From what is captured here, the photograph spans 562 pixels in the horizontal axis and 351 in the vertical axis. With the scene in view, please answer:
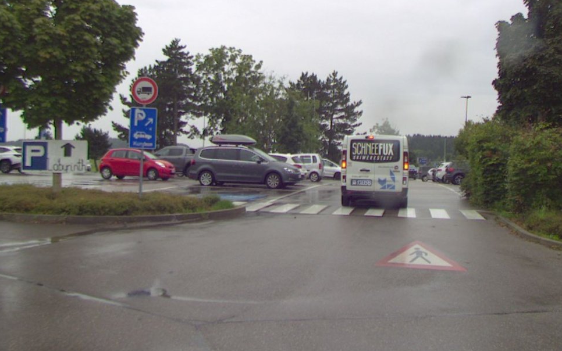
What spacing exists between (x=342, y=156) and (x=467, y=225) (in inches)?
187

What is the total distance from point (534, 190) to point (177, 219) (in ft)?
24.7

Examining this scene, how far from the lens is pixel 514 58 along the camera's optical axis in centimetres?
1791

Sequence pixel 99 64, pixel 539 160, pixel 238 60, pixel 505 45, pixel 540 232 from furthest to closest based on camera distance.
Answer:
pixel 238 60 → pixel 505 45 → pixel 99 64 → pixel 539 160 → pixel 540 232

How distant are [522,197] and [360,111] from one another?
187ft

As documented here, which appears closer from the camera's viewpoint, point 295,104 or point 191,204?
point 191,204

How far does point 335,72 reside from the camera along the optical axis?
230 ft

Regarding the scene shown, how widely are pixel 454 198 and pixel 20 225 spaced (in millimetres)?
13754

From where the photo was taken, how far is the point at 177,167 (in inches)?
1318

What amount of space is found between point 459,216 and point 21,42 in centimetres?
1109

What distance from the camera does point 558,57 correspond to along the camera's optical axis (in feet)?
56.6

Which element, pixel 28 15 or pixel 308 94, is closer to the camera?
pixel 28 15

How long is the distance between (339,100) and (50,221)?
195 ft

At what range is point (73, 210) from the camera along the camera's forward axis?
11.6 m

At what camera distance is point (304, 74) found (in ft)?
226

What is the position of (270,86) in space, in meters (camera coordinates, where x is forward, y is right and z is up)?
(59.40, -1.10, 8.86)

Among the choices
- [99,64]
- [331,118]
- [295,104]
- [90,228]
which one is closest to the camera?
[90,228]

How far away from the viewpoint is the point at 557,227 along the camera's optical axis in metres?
9.89

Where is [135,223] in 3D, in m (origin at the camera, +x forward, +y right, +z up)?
(11.46, -2.90, -0.91)

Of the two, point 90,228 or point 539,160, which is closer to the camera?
point 90,228

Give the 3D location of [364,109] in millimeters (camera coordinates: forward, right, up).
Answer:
(68376, 9841, 7562)

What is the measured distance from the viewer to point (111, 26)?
42.8 feet

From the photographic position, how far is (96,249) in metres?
8.44
